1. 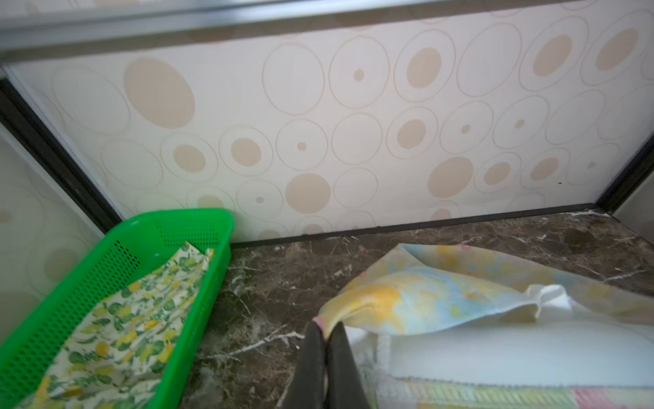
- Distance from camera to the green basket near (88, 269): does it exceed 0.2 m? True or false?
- true
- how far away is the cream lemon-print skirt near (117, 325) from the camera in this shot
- 0.403 m
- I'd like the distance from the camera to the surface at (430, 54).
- 0.378 m
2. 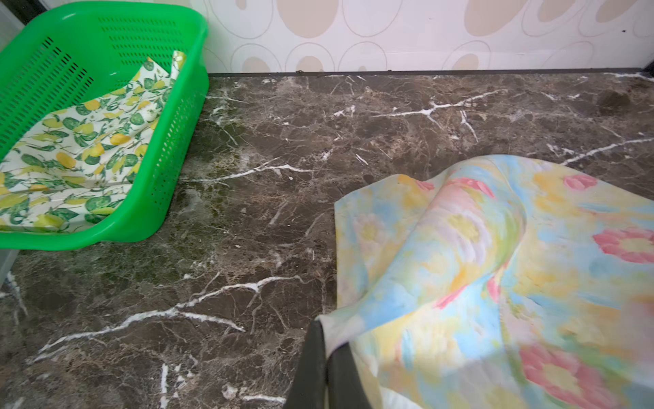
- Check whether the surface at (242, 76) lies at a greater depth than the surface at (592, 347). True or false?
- true
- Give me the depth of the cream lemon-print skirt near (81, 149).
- 0.343 m
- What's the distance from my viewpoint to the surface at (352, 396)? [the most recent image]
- 0.060 m
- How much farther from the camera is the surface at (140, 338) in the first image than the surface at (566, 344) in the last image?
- 0.138 m
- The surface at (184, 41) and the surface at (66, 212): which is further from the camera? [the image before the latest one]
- the surface at (66, 212)
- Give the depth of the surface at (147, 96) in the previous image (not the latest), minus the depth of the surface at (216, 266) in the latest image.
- 0.078 m
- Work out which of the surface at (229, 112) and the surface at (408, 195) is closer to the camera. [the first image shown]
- the surface at (229, 112)
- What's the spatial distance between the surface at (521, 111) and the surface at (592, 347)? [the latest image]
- 0.365 m
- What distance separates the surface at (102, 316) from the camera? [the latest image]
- 0.275 m
